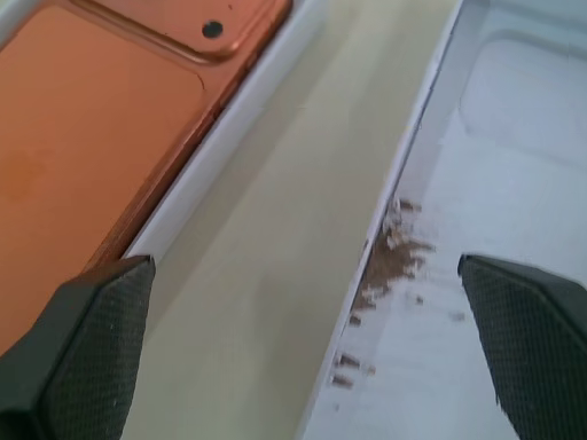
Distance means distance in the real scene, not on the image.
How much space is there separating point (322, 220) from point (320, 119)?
0.135 feet

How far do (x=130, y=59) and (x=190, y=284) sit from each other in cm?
7.9

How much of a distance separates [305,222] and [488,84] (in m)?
0.09

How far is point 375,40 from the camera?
7.37 inches

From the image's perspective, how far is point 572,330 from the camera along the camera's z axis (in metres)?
0.07

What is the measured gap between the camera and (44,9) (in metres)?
0.16

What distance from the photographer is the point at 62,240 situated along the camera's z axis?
0.424 ft

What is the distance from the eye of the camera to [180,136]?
0.458 feet

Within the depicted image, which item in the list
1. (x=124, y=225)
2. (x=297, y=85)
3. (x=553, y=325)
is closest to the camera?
(x=553, y=325)

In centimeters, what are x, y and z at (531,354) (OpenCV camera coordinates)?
(4.0, 2.3, 7.6)

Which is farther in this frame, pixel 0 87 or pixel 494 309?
pixel 0 87

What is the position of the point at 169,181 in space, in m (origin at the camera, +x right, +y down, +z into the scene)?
(-0.038, -0.012, 0.138)

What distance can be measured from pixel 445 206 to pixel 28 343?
137 mm

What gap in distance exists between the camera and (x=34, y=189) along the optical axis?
135mm

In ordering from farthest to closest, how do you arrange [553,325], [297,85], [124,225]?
[297,85], [124,225], [553,325]

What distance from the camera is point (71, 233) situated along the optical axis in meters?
0.13

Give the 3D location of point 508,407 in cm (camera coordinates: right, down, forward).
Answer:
(3.9, 3.4, 8.3)

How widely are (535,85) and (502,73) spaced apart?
1.3cm

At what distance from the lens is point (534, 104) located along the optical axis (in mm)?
175

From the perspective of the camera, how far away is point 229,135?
0.15m

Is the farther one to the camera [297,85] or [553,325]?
[297,85]

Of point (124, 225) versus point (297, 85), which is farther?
point (297, 85)

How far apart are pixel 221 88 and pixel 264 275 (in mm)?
64
